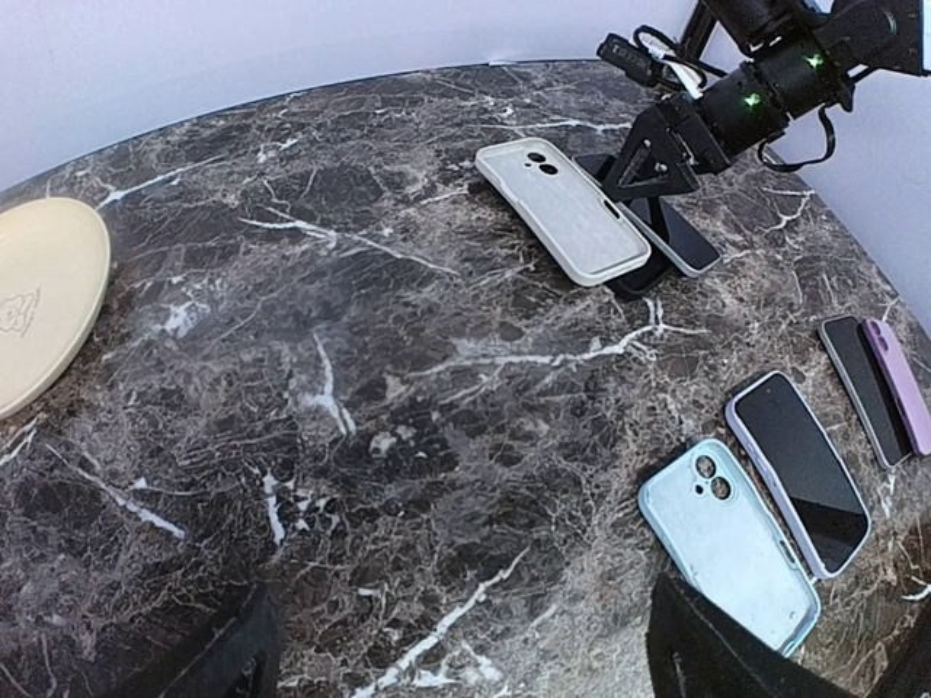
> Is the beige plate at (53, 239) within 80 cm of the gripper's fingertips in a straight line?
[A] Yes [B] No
A
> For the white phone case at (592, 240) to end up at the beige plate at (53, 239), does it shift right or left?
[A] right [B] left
B
